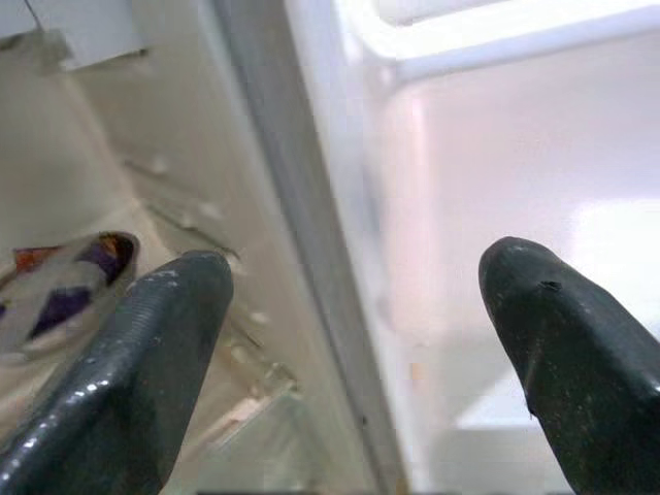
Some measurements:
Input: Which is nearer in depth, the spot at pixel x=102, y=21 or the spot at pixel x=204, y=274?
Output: spot at pixel x=204, y=274
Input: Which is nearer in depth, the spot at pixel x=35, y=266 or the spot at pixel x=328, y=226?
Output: spot at pixel x=328, y=226
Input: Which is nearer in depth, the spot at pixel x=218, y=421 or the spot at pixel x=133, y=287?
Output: spot at pixel x=133, y=287
